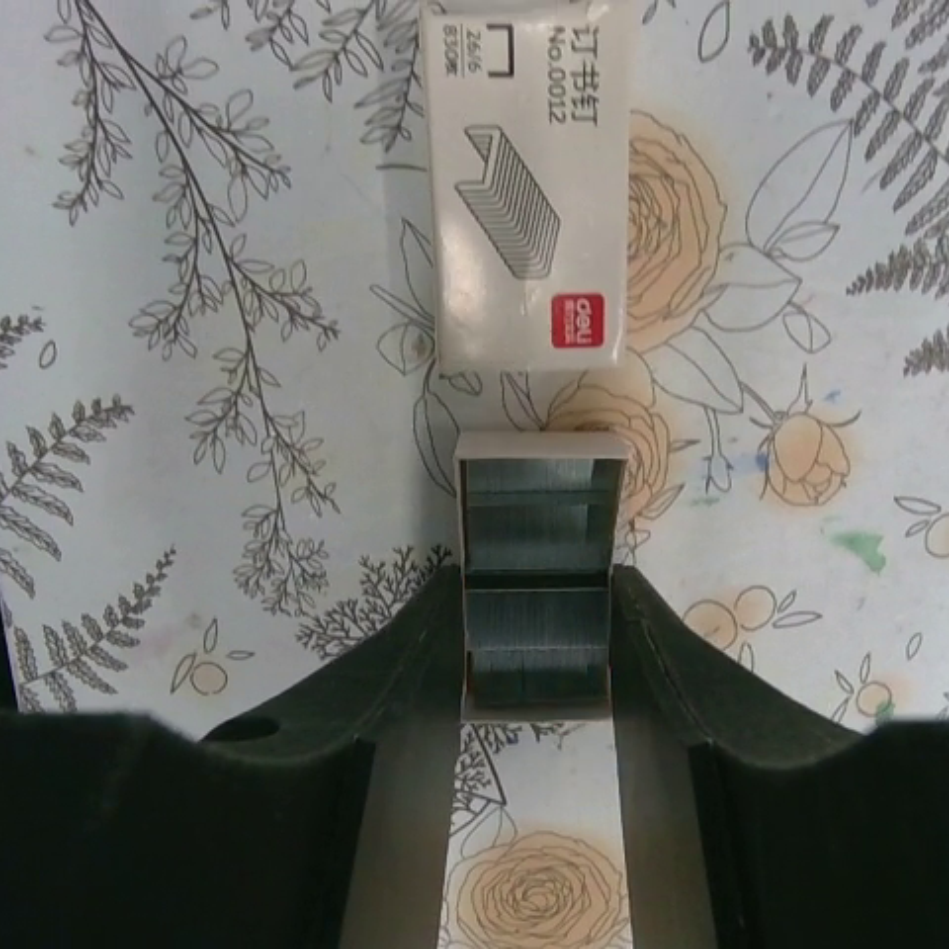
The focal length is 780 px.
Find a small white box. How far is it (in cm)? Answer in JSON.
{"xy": [530, 74], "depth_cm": 11.3}
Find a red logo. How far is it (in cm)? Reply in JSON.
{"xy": [578, 315], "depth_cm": 12.3}
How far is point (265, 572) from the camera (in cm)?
15.0
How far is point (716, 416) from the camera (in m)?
0.15
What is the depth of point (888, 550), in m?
0.16
